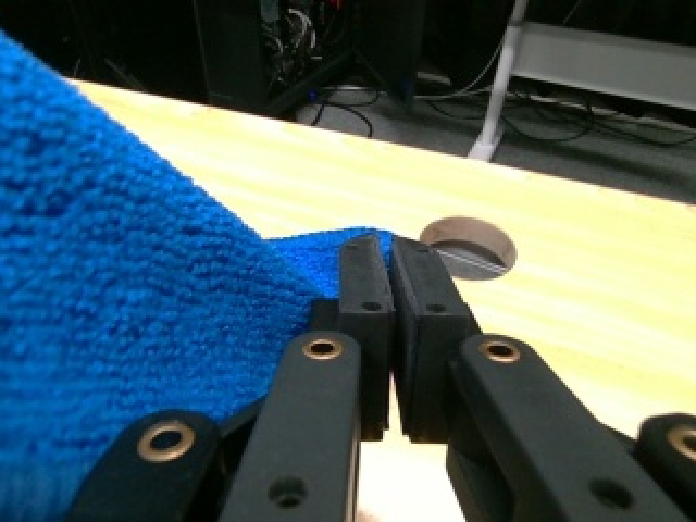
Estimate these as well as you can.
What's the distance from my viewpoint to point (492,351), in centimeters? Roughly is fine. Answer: 7
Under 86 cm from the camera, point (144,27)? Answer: No
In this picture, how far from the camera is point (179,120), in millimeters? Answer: 345
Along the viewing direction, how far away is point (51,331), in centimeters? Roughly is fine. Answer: 6
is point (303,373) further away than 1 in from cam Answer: Yes
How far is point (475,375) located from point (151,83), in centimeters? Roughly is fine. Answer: 160
